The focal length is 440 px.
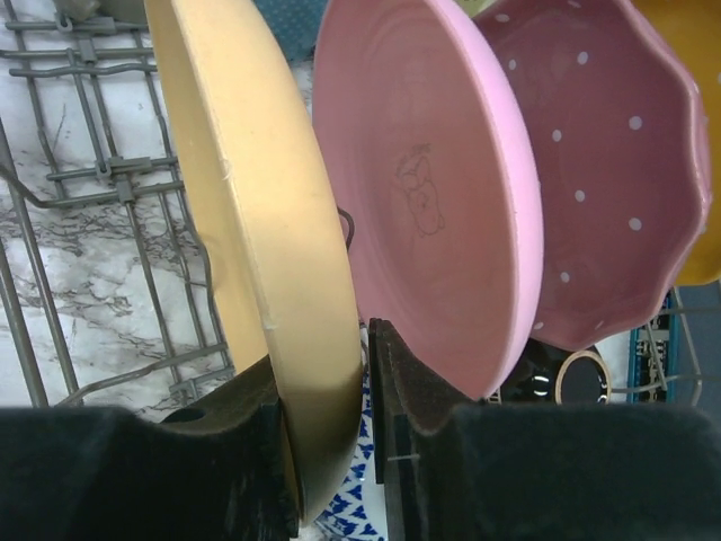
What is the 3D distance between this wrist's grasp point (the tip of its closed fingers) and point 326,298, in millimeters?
57

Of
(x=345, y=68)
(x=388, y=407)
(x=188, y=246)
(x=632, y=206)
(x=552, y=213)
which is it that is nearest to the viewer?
(x=388, y=407)

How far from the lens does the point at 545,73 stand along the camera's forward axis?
22.9 centimetres

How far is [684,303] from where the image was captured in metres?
0.393

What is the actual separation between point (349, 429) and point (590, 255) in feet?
0.581

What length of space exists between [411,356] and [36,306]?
0.226m

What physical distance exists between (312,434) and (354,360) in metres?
0.019

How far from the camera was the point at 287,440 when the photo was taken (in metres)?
0.092

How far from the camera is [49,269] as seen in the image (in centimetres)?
23.9

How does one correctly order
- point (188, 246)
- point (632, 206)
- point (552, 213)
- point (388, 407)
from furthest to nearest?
point (188, 246) > point (552, 213) > point (632, 206) > point (388, 407)

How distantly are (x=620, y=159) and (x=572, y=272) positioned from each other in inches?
2.66

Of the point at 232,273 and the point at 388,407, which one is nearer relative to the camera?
the point at 388,407

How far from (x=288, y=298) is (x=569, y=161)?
0.196 m

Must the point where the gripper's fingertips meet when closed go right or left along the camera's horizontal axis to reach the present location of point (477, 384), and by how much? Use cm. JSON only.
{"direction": "right", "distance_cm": 4.8}

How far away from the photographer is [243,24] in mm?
91

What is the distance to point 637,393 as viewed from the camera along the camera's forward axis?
405mm

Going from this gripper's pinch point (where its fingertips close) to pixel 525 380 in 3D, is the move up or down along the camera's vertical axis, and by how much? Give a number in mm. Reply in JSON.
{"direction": "down", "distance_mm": 51}

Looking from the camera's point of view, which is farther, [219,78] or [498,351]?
[498,351]

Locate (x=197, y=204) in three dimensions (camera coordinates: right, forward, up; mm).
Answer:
(-88, 233, 37)

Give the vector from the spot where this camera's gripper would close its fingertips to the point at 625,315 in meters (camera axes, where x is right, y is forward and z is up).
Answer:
(0.130, 0.059, 0.000)

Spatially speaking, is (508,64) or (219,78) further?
(508,64)

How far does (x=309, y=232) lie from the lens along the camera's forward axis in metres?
0.090

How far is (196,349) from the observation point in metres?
0.260

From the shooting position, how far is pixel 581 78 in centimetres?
20.9

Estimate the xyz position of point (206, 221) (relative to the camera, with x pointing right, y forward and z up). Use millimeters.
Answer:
(-84, 235, 28)

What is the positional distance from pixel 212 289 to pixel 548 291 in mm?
197

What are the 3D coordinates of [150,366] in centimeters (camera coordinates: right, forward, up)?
(-12.2, 25.1, -5.3)
